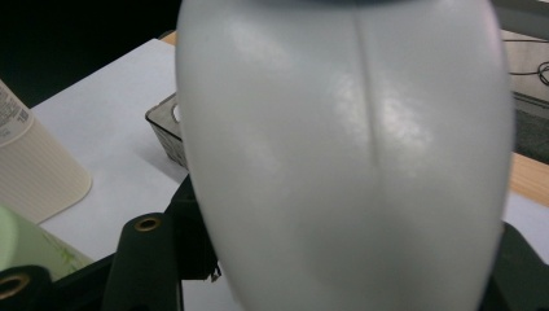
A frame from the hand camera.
distance from camera to the spot at <156, 252>?
a) 1.2 inches b) 2.5 inches c) 5.4 inches
b) 2.5 inches

6 inches: is the spot at <47, 140> farther than that from the camera?
a) Yes b) No
a) Yes

Give the depth of the spot at <535, 117> relative to the camera.
a) 23.6 inches b) 11.0 inches c) 50.4 inches
c) 50.4 inches

